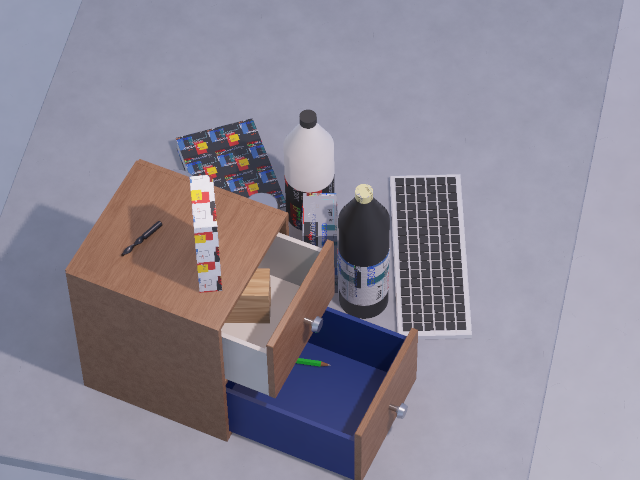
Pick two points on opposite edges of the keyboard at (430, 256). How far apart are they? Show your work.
Actual size ≈ 12.7 cm
Edges: (394, 258), (465, 255)
Size in the image = √((465 - 394)² + (258 - 255)²) = 71 px
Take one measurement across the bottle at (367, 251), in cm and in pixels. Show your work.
Actual size ≈ 8.6 cm
Edges: (338, 251), (388, 251)
Size in the image = 388 - 338 = 50 px
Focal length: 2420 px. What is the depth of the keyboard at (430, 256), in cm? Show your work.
Distance = focal length · actual size / size in the image = 2420 · 12.7 / 71 = 432.9 cm
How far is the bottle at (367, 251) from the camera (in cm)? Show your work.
Distance = focal length · actual size / size in the image = 2420 · 8.6 / 50 = 416.2 cm
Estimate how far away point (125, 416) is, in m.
4.148
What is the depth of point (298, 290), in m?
3.907
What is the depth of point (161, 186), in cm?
402.3
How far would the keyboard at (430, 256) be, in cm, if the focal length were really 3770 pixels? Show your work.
Distance = focal length · actual size / size in the image = 3770 · 12.7 / 71 = 674.4 cm
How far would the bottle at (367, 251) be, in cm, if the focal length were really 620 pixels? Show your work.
Distance = focal length · actual size / size in the image = 620 · 8.6 / 50 = 106.6 cm
